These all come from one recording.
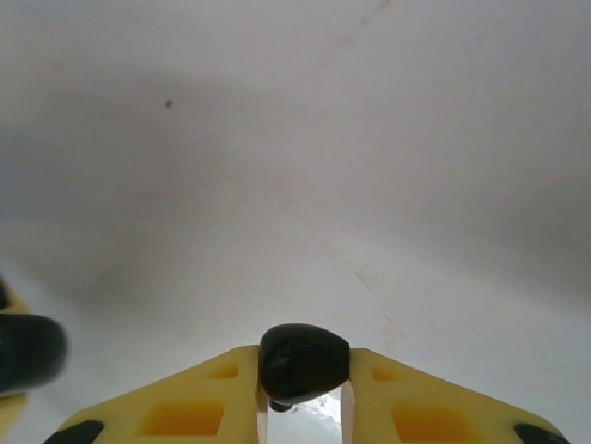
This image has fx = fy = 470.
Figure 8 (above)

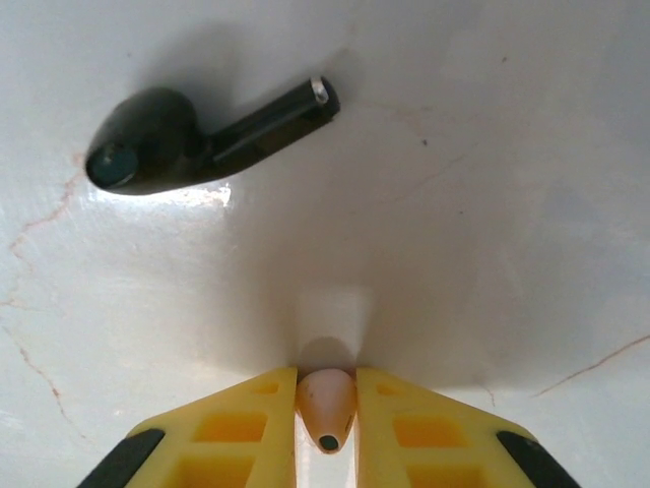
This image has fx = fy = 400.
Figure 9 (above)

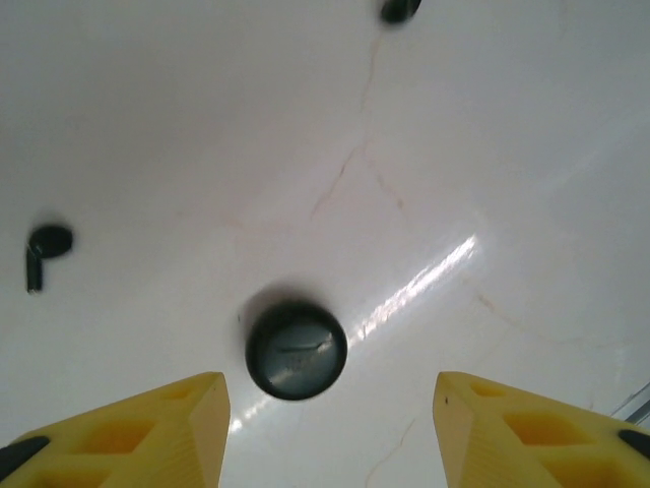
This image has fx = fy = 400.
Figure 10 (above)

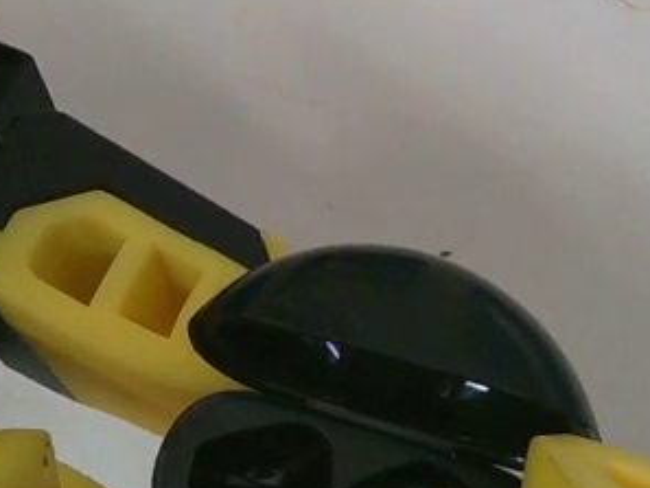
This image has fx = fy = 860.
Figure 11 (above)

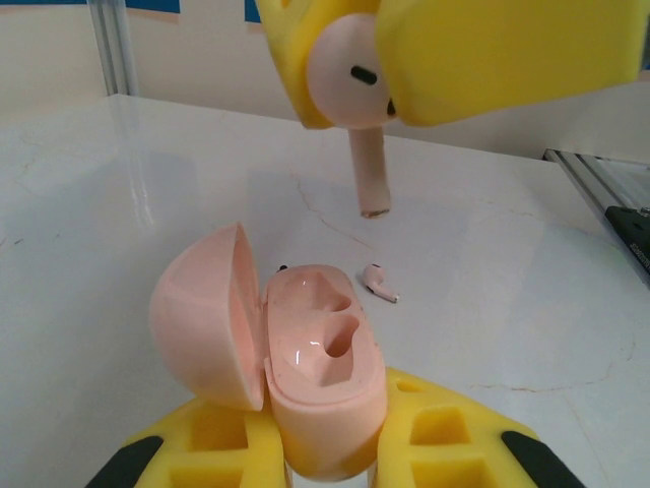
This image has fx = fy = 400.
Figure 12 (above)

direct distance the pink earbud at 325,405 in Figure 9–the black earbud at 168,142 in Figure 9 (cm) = 6.0
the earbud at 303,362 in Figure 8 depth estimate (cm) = 7.9
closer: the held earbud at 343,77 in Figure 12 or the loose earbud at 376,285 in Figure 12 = held earbud
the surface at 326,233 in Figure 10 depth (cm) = 19.9
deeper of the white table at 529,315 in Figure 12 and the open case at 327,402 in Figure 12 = white table
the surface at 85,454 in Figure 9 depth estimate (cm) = 12.9
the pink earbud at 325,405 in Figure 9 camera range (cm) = 8.2
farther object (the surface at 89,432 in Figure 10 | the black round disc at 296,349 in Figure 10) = black round disc at 296,349 in Figure 10
